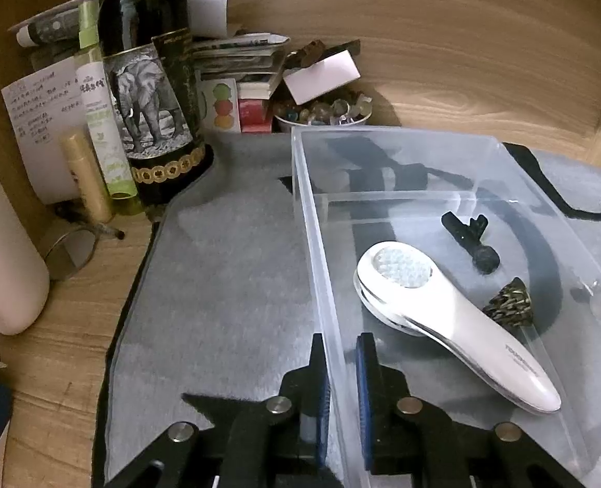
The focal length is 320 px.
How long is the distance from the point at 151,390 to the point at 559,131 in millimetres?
607

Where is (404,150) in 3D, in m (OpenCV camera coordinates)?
(0.075, -0.071, 0.222)

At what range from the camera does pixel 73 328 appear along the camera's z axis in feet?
0.655

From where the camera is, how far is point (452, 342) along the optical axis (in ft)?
0.473

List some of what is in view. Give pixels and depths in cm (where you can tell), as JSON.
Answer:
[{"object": "clear plastic bin", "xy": [599, 286]}, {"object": "grey mat", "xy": [220, 281], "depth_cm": 21.4}]

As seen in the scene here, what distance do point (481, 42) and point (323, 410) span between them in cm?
44.3

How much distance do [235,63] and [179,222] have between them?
14.6 cm

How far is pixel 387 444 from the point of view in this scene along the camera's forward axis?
64mm

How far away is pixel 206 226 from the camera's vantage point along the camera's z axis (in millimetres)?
246

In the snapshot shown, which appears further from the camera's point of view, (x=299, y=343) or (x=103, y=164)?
(x=103, y=164)

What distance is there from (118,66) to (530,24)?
18.47 inches

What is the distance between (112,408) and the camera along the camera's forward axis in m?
0.151

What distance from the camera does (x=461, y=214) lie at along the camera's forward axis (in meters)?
0.253

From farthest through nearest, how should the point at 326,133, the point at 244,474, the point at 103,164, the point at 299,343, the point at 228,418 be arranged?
1. the point at 103,164
2. the point at 326,133
3. the point at 299,343
4. the point at 228,418
5. the point at 244,474

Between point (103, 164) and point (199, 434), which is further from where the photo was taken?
point (103, 164)

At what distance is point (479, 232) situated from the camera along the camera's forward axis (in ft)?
0.730

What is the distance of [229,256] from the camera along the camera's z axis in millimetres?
228

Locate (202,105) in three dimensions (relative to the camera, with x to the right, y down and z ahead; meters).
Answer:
(-0.096, -0.132, 0.275)
